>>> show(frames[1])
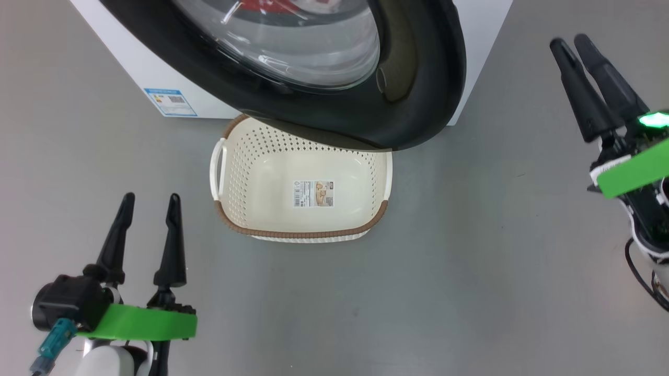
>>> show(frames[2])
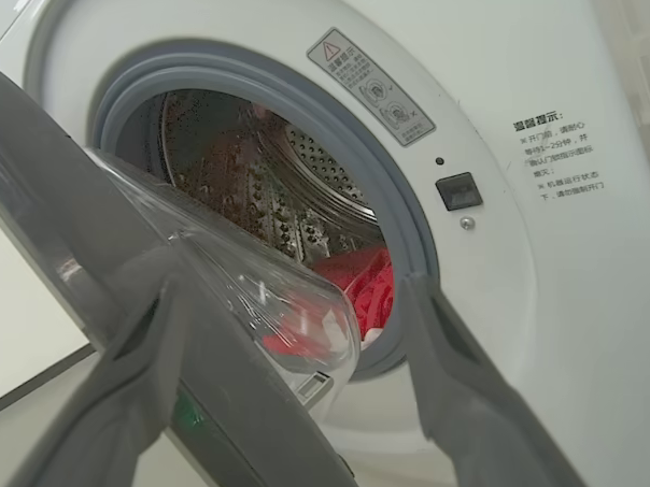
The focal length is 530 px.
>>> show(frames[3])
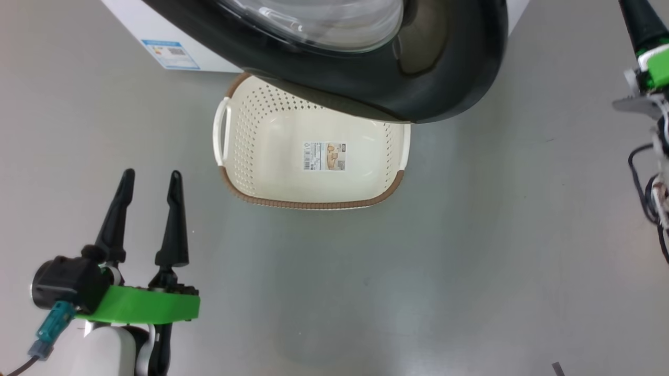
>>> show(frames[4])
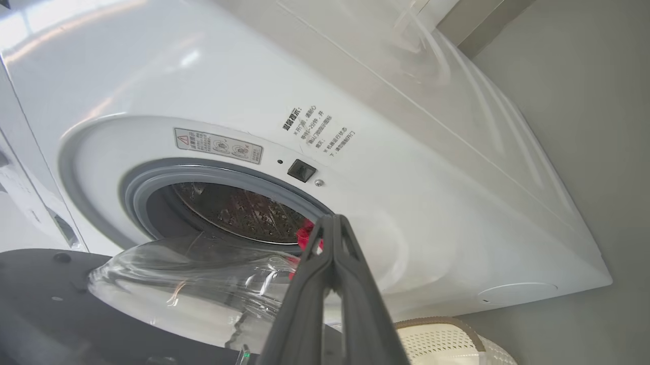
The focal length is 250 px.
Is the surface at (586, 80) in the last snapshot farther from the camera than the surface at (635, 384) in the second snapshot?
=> Yes.
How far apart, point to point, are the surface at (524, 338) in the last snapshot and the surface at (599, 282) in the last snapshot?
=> 0.135 m.
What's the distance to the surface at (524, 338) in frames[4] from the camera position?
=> 0.360 m.
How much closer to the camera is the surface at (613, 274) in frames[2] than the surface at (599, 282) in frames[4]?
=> 0.041 m.
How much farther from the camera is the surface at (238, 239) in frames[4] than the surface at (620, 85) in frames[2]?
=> 0.292 m.
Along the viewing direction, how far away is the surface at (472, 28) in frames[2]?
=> 0.214 m.
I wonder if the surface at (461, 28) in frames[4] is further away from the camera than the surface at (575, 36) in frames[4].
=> Yes.
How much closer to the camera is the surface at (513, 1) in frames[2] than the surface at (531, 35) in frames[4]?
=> 0.354 m.
